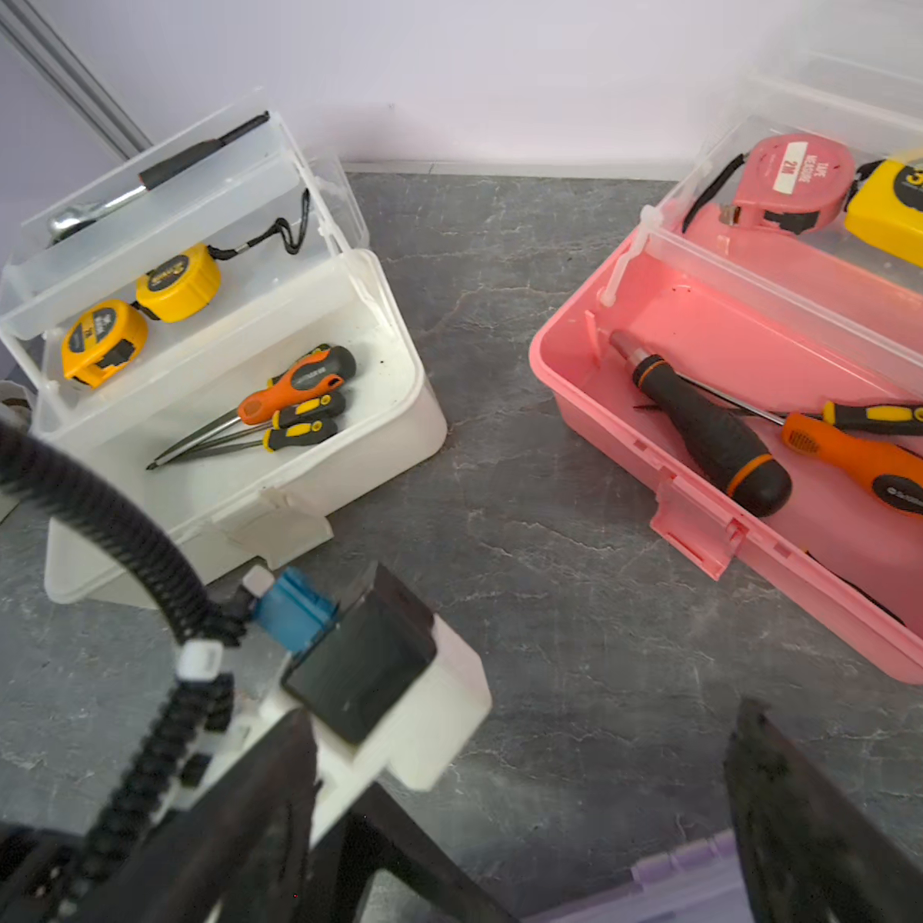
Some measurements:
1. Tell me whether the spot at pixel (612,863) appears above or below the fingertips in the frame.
The spot at pixel (612,863) appears below the fingertips in the frame.
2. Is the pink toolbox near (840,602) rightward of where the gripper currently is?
Yes.
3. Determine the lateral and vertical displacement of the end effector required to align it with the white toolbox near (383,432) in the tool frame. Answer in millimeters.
Move 86 millimeters left and 50 millimeters down.
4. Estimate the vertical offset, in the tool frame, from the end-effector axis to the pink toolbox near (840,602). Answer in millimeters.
The gripper should go 68 millimeters down.
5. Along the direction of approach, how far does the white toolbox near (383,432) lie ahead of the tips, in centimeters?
23.9 centimeters.
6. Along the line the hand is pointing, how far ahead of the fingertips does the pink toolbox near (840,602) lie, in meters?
0.113 meters ahead.
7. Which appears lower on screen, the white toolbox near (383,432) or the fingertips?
The fingertips are lower in the image.
